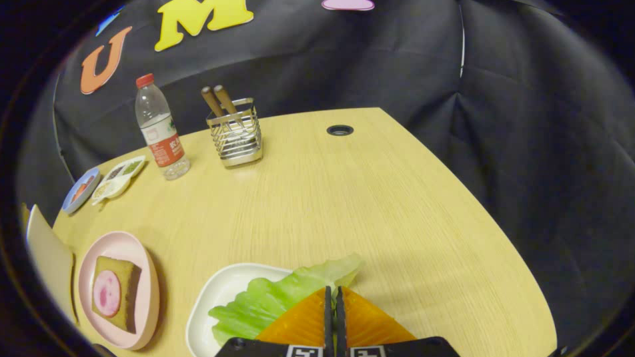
(1) Answer this for the image: the wooden table @ (375, 218) closer to the camera than the light green lettuce leaf @ (268, 298)?
[1] Yes
[2] No
Solution: 2
(2) Tell me how far it is between the wooden table @ (375, 218) and the white tray @ (217, 298).
[1] 121mm
[2] 345mm
[3] 71mm
[4] 204mm
Solution: 4
(3) Compute the depth of the surface at (439, 58) in camera coordinates.
[1] 545mm
[2] 2135mm
[3] 1079mm
Solution: 1
(4) What distance separates the white tray @ (217, 298) from the camera?
[1] 84mm
[2] 160mm
[3] 306mm
Solution: 2
